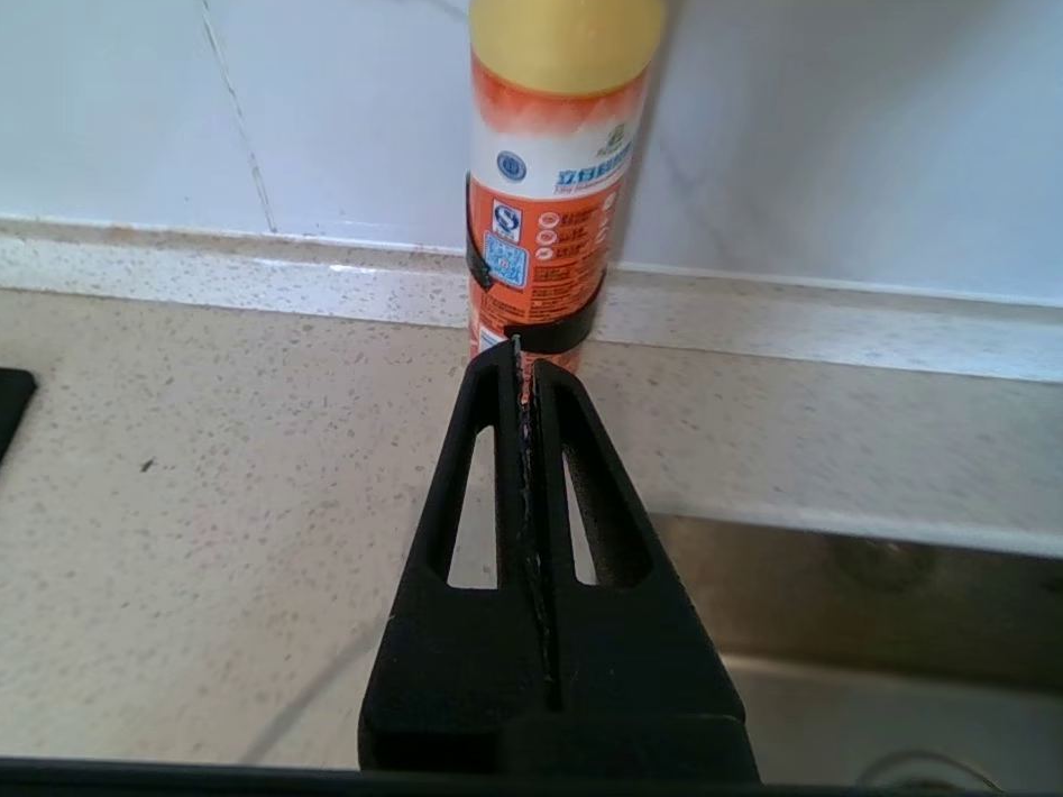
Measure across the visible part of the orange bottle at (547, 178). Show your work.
Actual size ≈ 5.1 cm
Opposite edges: (467, 177), (626, 180)
Size in pixels = √((626 - 467)² + (180 - 177)²) = 159 px
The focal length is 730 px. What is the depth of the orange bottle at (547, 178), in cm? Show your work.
Distance = focal length · actual size / size in pixels = 730 · 5.1 / 159 = 23.4 cm
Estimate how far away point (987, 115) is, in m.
0.263
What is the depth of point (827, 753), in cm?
47.0
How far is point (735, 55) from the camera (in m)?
0.255
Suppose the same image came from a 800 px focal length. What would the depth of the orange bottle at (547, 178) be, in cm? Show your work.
Distance = focal length · actual size / size in pixels = 800 · 5.1 / 159 = 25.7 cm
